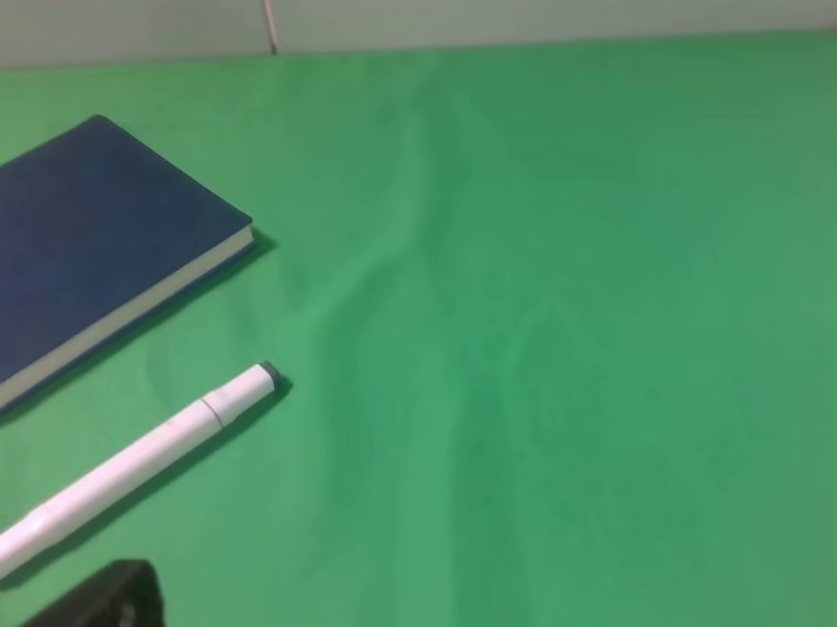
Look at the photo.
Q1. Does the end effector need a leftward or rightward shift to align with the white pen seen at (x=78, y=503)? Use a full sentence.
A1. Compared with the jaws, the white pen seen at (x=78, y=503) is off to the left.

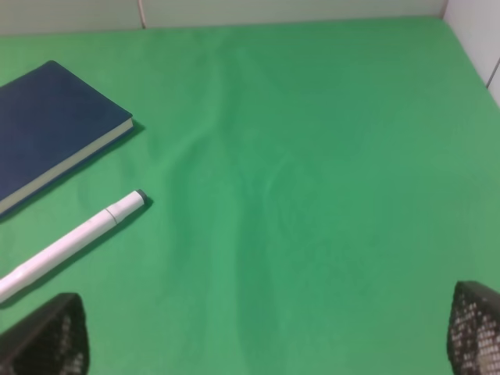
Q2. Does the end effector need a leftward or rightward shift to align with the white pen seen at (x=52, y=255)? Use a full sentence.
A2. Compared with the jaws, the white pen seen at (x=52, y=255) is off to the left.

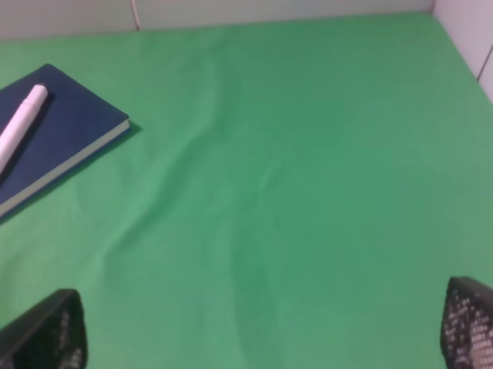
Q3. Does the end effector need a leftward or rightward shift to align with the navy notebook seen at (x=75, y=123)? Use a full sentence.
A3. Compared with the jaws, the navy notebook seen at (x=75, y=123) is off to the left.

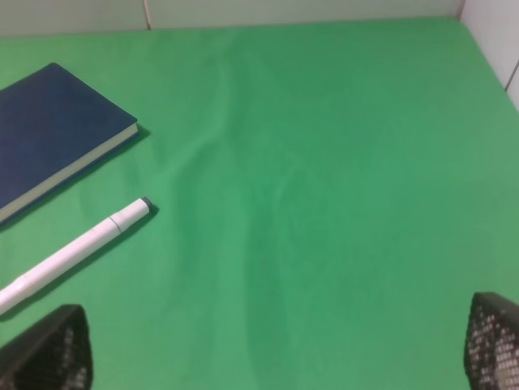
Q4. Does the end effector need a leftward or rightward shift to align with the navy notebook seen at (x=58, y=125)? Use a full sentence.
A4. Compared with the jaws, the navy notebook seen at (x=58, y=125) is off to the left.

